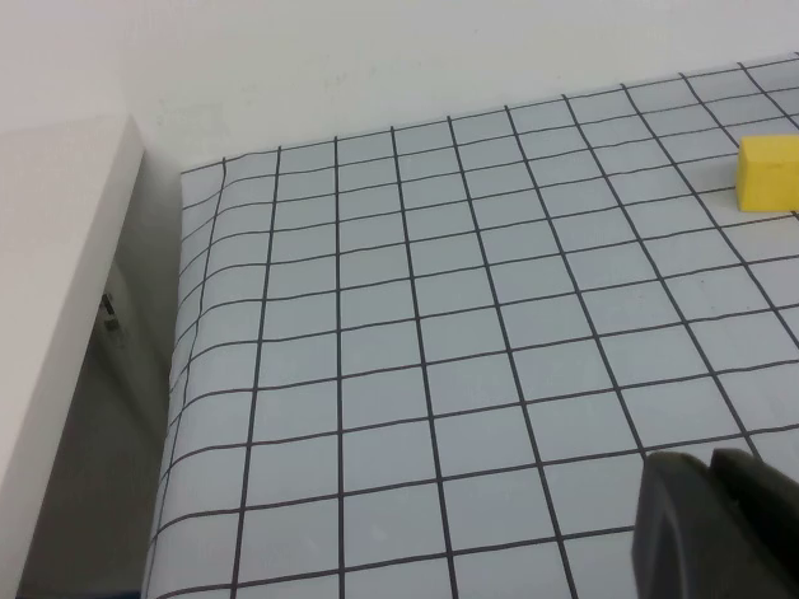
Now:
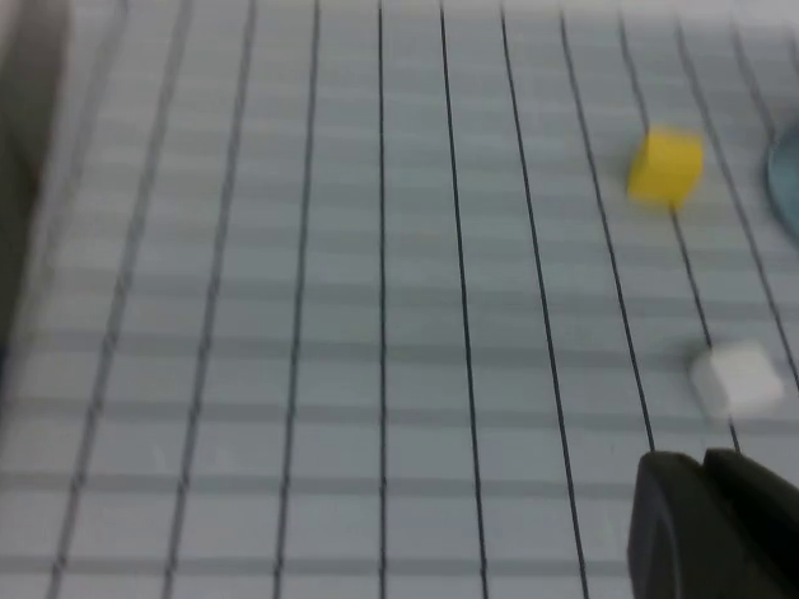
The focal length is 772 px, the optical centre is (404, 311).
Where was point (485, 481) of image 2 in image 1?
hidden
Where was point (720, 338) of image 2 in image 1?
out of view
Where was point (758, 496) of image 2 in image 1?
on the gripper
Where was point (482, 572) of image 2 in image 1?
hidden
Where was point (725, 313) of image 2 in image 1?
out of view
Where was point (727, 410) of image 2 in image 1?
out of view
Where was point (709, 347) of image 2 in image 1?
out of view
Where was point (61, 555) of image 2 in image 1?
out of view
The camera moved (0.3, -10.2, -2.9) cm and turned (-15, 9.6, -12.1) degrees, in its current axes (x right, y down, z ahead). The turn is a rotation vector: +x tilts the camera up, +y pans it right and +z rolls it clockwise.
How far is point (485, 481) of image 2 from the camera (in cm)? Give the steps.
Same point in image 1: hidden, so can't triangulate
Depth by eye ≈ 43.8 cm
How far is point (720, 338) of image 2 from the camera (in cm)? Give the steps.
Same point in image 1: out of view, so can't triangulate
Depth by eye ≈ 51.6 cm
